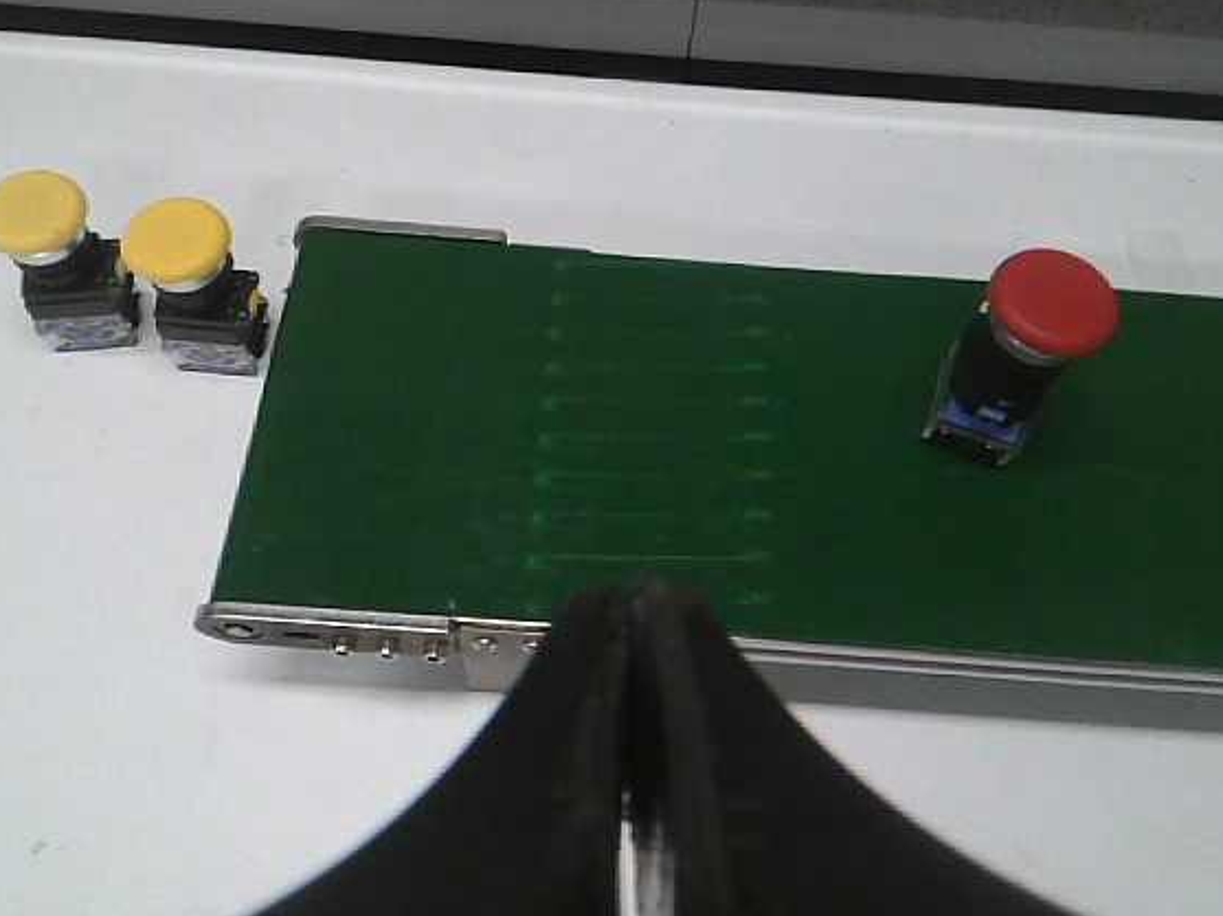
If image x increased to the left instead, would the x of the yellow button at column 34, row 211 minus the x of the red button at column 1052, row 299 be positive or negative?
Positive.
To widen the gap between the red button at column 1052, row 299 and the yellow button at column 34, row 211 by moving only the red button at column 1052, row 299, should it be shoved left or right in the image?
Right.
